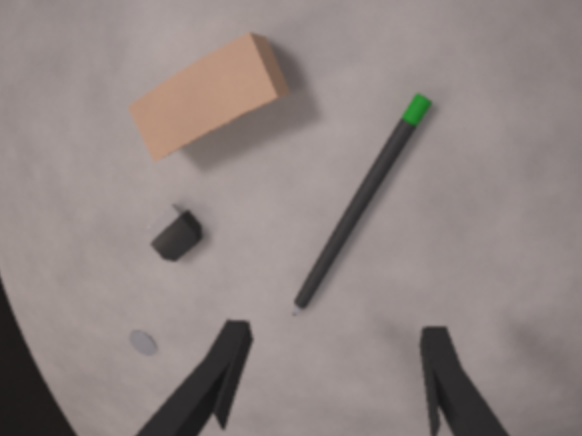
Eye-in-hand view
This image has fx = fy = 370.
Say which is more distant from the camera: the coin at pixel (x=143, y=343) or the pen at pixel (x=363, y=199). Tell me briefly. I think the coin.
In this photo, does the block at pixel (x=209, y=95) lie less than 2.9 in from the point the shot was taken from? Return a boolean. false
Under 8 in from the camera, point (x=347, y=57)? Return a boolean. true
